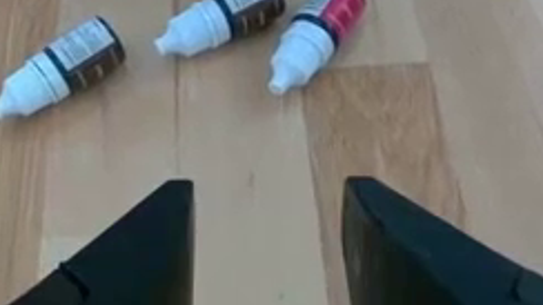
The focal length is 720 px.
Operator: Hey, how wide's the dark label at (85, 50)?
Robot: about 0.022 meters
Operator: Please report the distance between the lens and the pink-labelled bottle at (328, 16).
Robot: about 0.245 meters
